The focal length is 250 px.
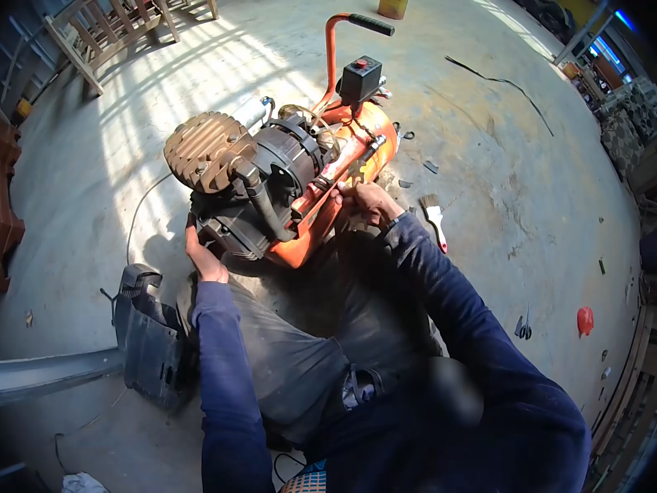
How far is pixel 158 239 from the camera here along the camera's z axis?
2.453ft

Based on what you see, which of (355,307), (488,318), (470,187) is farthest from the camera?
(470,187)

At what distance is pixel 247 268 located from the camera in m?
0.742

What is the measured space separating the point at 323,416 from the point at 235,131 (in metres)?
0.448

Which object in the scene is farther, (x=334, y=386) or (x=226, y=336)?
(x=334, y=386)

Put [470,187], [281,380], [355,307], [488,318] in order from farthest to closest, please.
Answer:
[470,187]
[355,307]
[281,380]
[488,318]

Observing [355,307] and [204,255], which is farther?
[355,307]

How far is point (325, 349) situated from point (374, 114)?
54.9cm

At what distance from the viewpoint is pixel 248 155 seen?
254mm

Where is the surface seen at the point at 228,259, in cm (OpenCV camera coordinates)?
(-31.1, 4.0, 74.5)

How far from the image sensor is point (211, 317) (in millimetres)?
342

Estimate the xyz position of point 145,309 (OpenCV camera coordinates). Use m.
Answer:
(-0.579, 0.194, 0.634)

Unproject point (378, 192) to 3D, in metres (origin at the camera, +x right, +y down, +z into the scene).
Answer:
(0.083, -0.089, 0.410)

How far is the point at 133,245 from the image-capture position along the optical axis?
0.727m

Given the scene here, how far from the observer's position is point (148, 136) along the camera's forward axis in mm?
808

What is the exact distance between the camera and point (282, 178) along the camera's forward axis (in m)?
0.334

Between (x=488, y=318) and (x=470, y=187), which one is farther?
(x=470, y=187)

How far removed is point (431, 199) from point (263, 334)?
698mm

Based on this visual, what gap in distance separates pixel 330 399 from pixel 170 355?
0.424 metres

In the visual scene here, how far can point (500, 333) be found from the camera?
0.929 feet

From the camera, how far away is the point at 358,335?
0.448 metres

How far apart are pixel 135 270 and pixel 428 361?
736 millimetres

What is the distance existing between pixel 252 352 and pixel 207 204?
9.83 inches
